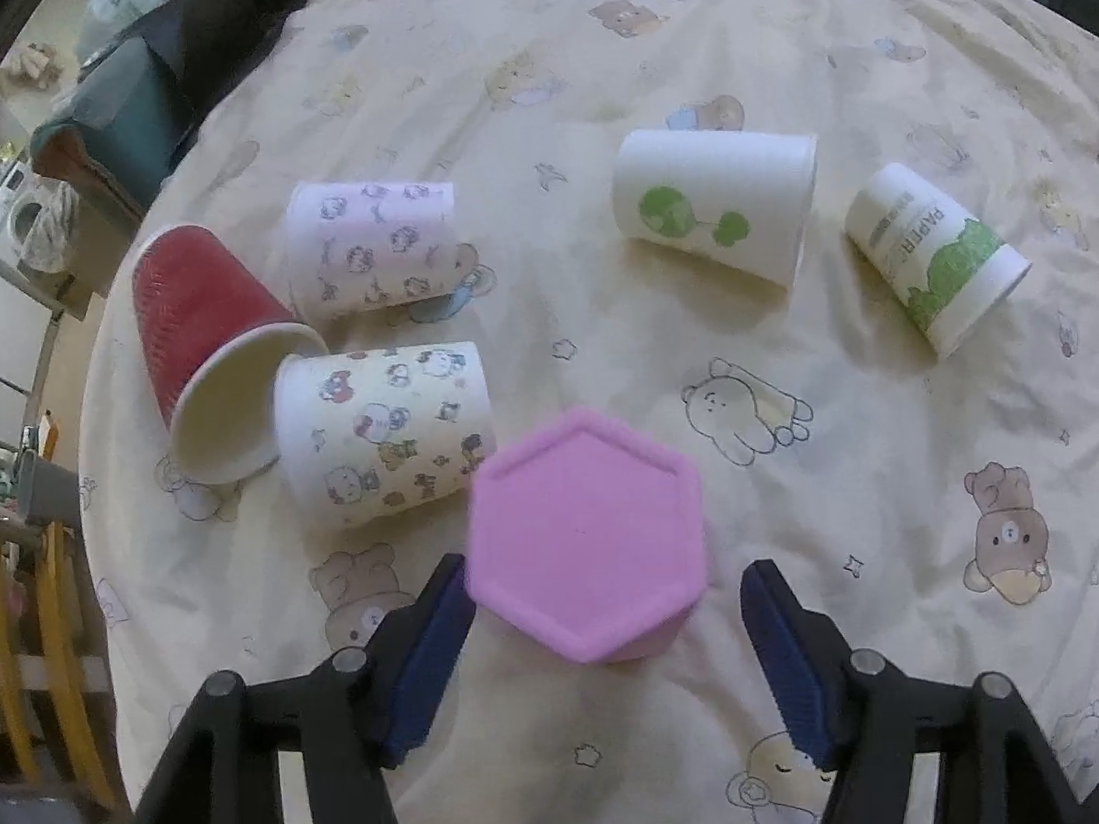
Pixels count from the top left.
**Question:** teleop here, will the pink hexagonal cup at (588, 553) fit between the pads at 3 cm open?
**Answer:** no

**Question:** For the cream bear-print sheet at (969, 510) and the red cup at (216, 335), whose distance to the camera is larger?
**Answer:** cream bear-print sheet

